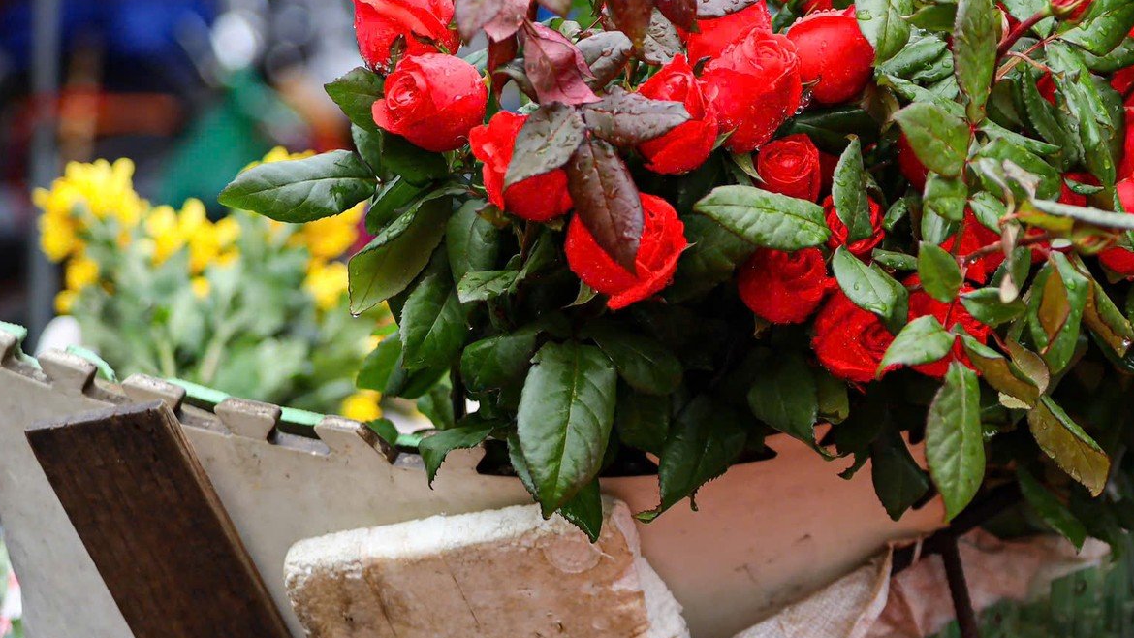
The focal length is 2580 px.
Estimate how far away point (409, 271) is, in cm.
104.2
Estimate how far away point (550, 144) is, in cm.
95.1
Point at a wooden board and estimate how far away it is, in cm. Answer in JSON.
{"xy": [191, 594], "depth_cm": 111.2}
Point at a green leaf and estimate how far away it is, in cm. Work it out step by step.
Position in the image: (566, 419)
Edge pixels: (549, 514), (576, 342)
Size in pixels = √((576 − 549)² + (514 − 342)²) = 174 px
Real size ≈ 6.8 cm
Depth = focal length × real size / size in pixels = 2580 × 6.8 / 174 = 100.8 cm
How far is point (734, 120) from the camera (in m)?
1.005
